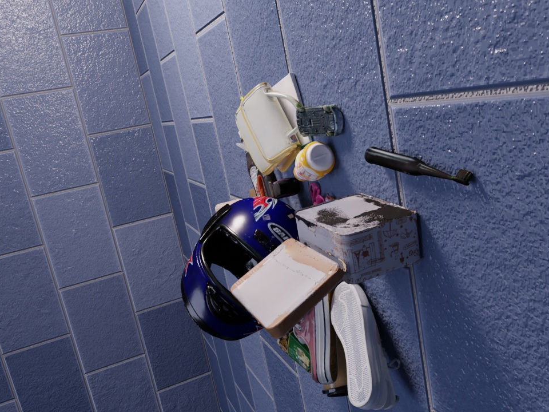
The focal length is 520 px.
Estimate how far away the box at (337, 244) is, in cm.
78.3
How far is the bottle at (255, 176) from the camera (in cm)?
128.4
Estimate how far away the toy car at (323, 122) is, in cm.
92.2
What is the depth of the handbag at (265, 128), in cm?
104.4
